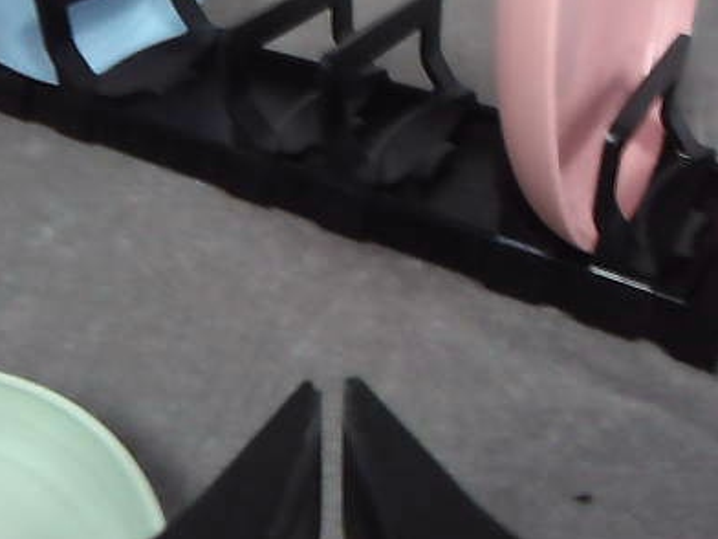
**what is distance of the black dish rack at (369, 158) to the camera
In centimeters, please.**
36.0

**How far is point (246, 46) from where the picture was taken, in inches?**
14.2

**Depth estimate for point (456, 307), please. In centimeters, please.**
32.4

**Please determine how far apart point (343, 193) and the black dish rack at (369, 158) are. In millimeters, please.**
23

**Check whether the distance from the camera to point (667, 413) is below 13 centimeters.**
no

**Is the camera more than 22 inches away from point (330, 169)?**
no

